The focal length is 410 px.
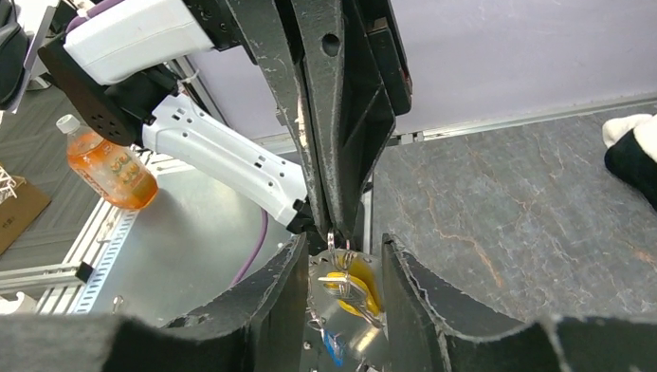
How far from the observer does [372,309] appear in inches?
8.05

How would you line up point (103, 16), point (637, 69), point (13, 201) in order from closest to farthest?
point (103, 16)
point (637, 69)
point (13, 201)

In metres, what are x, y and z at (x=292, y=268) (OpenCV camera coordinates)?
(-0.010, 0.022, 0.111)

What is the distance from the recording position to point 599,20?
606 millimetres

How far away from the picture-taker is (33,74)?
0.485m

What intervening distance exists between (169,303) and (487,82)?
0.637 m

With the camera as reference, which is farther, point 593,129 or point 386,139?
point 593,129

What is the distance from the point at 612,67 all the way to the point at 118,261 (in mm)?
903

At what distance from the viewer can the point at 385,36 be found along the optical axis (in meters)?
0.191

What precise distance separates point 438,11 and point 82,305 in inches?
29.13

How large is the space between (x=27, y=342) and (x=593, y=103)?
0.813 metres

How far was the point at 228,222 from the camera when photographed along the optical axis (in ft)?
2.340

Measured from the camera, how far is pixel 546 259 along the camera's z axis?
0.497 meters

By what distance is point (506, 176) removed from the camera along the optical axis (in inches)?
23.67

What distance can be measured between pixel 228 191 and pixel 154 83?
32.6cm

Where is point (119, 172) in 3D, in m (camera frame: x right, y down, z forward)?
(-0.370, -0.024, 0.746)

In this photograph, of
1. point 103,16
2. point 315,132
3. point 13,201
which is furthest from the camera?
point 13,201

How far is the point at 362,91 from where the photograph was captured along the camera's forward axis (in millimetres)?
203

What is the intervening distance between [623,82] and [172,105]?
711 mm

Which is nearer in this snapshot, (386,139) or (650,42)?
(386,139)

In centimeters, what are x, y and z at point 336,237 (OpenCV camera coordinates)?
(0.4, 2.3, 17.8)

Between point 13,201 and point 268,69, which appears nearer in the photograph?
point 268,69

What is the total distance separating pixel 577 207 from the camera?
0.531 m
